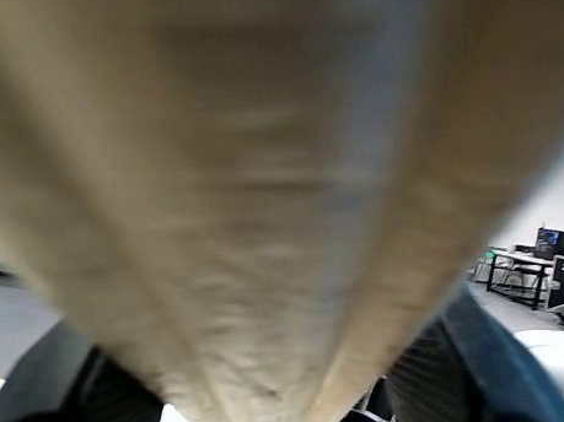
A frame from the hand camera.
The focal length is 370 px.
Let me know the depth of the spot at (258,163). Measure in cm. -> Along the camera's viewing axis, the spot at (258,163) is 4.0 cm out.
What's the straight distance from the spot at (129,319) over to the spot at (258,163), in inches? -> The 3D distance between the spot at (129,319) and the spot at (258,163) comes to 1.4 in.
